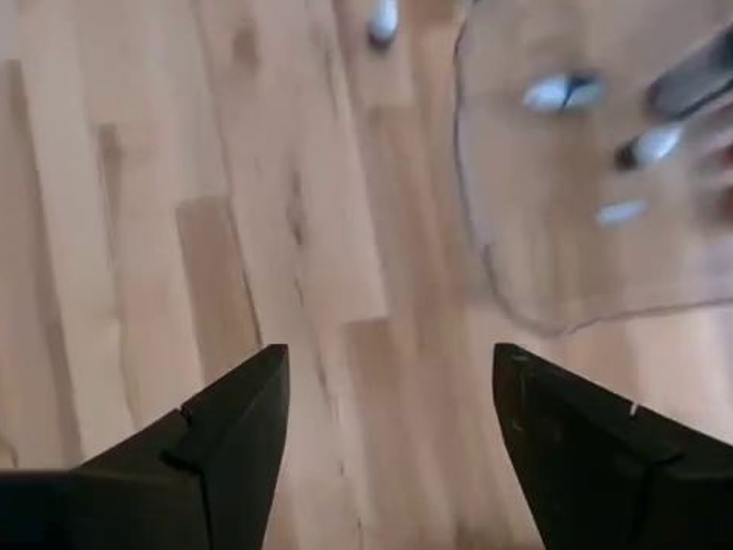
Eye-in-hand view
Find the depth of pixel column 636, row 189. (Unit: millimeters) Approx. 361 mm
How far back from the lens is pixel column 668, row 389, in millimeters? Approx. 359 mm
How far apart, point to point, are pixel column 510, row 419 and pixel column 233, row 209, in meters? Approx. 0.294 m
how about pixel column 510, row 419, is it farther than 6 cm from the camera Yes
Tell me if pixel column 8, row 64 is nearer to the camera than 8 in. No
